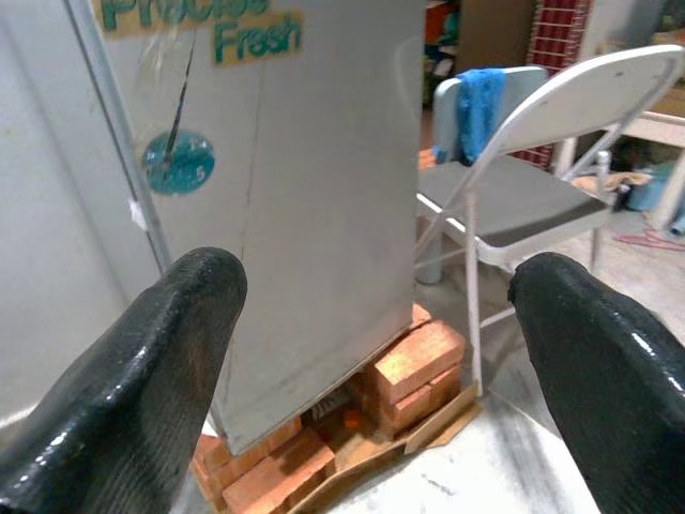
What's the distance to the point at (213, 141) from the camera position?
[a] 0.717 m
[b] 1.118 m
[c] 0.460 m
[c]
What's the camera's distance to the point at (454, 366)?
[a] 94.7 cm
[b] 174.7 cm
[a]
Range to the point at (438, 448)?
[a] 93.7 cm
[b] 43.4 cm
[a]
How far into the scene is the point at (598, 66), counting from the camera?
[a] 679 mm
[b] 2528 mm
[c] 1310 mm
[a]
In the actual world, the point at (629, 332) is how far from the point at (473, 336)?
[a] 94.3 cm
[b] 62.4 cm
[a]
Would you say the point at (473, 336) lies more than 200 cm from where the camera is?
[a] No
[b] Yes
[a]
